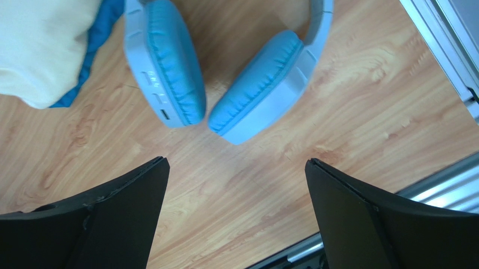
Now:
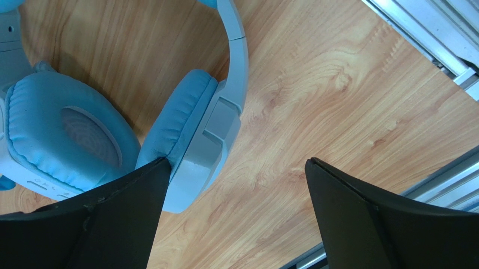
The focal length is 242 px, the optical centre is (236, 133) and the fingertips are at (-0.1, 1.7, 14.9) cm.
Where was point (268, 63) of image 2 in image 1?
[328, 46]
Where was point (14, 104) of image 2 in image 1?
[155, 11]
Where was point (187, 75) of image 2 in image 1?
[280, 34]
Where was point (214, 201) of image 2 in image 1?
[240, 164]
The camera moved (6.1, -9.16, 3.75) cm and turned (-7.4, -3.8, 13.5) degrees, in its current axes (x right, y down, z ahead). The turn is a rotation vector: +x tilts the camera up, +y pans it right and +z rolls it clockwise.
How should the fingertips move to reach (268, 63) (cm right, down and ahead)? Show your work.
Same point in image 1: (328, 46)
Lens distortion: small
Corrected for the turn = (328, 46) rotated by (7.4, 3.8, -13.5) degrees = (324, -17)
Disparity in y = -17 − 63 = -80 px
Pixels from centre = -17 − 133 = -150 px
Depth = (focal length × move down − pixels from centre × move ahead) / disparity = (242 × (-9.16) − (-150) × 3.75) / (-80) = (-2216.72 − (-562.5)) / (-80) = -1654.22 / (-80) = 20.7 cm
Right of the camera = (x − centre x) × depth / focal length = (268 − 236) × 20.7 / 242 = 2.7 cm
Down from the camera = (y − centre y) × depth / focal length = (63 − 133) × 20.7 / 242 = -6.0 cm
From the fingertips = (right, down, depth) − fingertips = (2.7, -6.0, 20.7) − (-0.1, 1.7, 14.9) = (2.8, -7.7, 5.8) cm
Would the fingertips close on that exact spot? no
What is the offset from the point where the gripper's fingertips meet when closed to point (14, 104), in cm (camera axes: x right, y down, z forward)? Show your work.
Same point in image 1: (155, 11)
Lens distortion: small
Corrected for the turn = (155, 11) rotated by (7.4, 3.8, -13.5) degrees = (136, -5)
Disparity in x = 136 − 14 = 122 px
Pixels from centre = 136 − 236 = -100 px
Depth = (focal length × move right − pixels from centre × move ahead) / disparity = (242 × 6.1 − (-100) × 3.75) / 122 = (1476.2 − (-375)) / 122 = 1851.2 / 122 = 15.2 cm
Right of the camera ≈ -14.1 cm
Down from the camera ≈ -1.9 cm
From the fingertips = (right, down, depth) − fingertips = (-14.1, -1.9, 15.2) − (-0.1, 1.7, 14.9) = (-14.0, -3.6, 0.3) cm
Would the fingertips close on that exact spot? no
